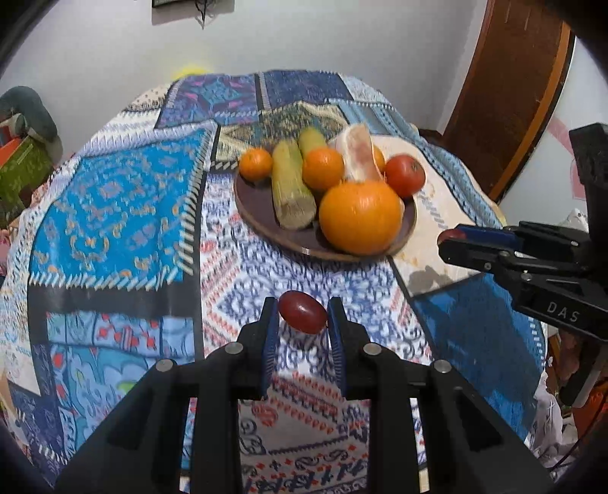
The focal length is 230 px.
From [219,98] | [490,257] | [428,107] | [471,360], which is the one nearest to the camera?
[490,257]

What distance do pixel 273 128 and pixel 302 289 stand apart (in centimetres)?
28.9

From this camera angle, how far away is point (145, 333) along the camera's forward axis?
0.451 ft

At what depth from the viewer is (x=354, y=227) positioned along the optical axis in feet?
0.53

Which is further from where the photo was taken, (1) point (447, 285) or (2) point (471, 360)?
(1) point (447, 285)

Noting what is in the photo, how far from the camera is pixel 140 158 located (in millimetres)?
266

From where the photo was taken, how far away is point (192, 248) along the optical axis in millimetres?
182

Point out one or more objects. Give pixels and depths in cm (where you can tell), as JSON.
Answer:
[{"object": "dark red grape tomato", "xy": [303, 312], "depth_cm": 11.7}, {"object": "plate", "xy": [258, 213], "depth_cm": 20.2}, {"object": "blue patchwork cloth", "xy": [114, 213], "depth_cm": 18.7}, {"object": "wooden door", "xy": [509, 95]}]

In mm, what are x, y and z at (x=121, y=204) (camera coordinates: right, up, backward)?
(-204, 45, -197)

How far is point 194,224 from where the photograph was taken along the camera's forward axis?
196 millimetres

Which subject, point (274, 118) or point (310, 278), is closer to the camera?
point (310, 278)

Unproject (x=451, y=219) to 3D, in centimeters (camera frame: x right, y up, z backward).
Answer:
(19.0, 3.3, -25.9)

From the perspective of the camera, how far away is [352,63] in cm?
112.2

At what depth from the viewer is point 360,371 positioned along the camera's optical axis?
7.1 cm

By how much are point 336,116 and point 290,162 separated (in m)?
0.25

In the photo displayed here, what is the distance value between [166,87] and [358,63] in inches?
51.10

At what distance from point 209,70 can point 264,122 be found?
97.2cm

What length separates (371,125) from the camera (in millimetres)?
405
